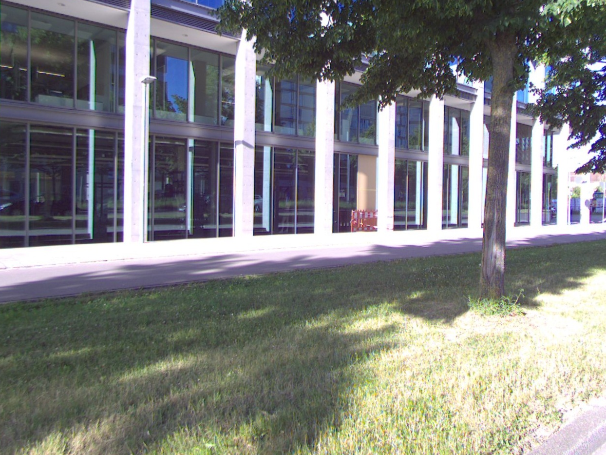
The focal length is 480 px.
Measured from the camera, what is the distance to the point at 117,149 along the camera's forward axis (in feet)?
51.0

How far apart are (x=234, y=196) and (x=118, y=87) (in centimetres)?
503

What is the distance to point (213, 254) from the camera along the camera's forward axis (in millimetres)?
11849

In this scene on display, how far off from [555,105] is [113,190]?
13660mm

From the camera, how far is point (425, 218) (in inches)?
1130

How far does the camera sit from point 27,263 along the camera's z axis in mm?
9979

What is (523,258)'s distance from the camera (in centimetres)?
1168

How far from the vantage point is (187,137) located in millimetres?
17001

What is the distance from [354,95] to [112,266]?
19.0 ft

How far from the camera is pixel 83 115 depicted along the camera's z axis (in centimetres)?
1464

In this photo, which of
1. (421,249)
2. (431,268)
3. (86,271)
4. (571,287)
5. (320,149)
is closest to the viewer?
(571,287)

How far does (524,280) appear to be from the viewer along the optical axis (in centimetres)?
882

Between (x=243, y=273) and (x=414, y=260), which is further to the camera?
(x=414, y=260)

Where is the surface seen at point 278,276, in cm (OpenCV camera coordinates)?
(-47, 91, 943)

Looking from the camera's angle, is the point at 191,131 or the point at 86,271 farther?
the point at 191,131

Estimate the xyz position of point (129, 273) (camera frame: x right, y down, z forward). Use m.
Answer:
(-3.24, 0.82, 9.16)

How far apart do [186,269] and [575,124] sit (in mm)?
12052

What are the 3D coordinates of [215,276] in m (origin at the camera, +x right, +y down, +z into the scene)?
(-1.61, 0.86, 9.00)

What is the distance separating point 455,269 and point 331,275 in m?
2.65

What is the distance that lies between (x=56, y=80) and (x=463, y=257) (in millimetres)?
21676

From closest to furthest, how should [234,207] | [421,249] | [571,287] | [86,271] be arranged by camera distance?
[571,287] < [86,271] < [421,249] < [234,207]

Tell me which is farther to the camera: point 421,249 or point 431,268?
point 421,249

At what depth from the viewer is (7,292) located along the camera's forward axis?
24.2 feet
